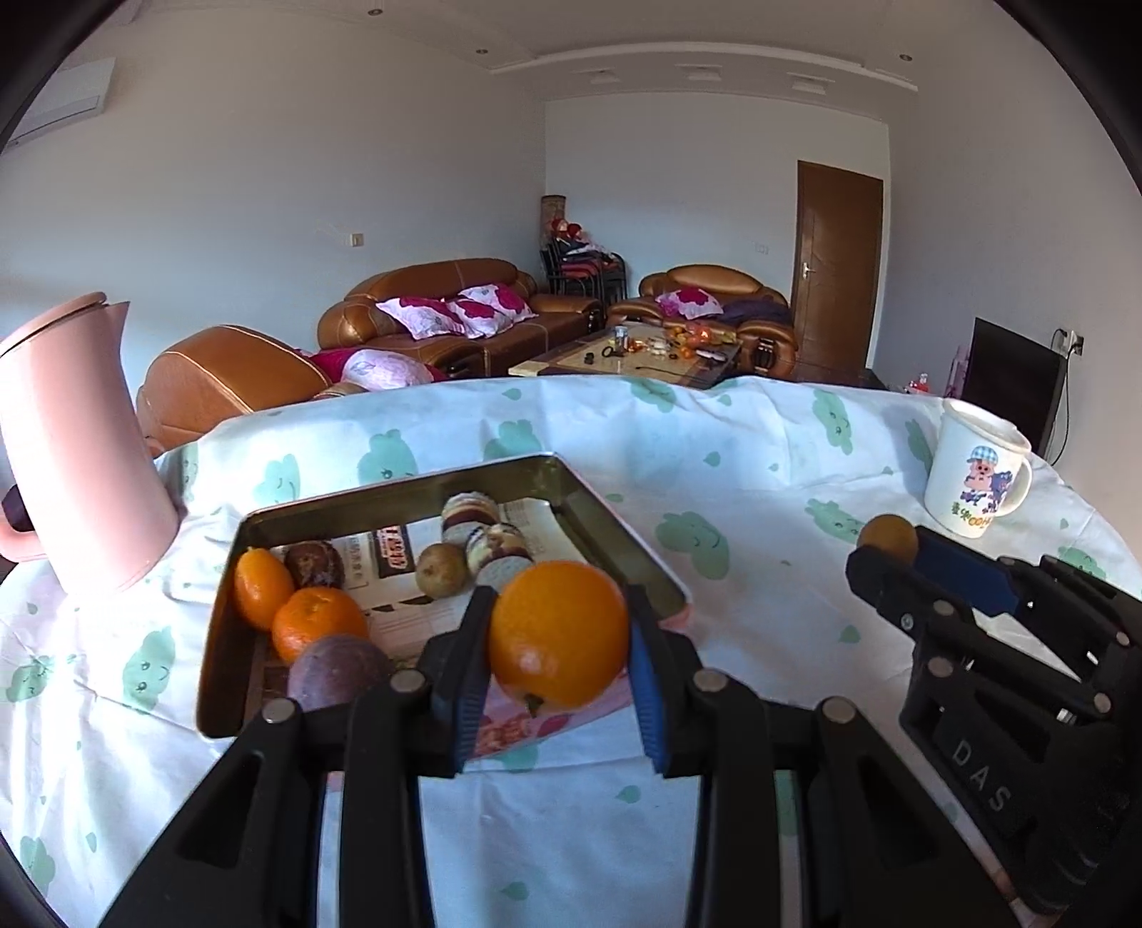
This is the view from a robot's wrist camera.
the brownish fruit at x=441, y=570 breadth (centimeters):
3
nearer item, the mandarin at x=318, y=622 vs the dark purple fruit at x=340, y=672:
dark purple fruit
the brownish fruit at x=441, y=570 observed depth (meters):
0.21
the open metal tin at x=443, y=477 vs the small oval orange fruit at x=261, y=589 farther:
open metal tin
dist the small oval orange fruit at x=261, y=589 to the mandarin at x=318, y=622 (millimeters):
41
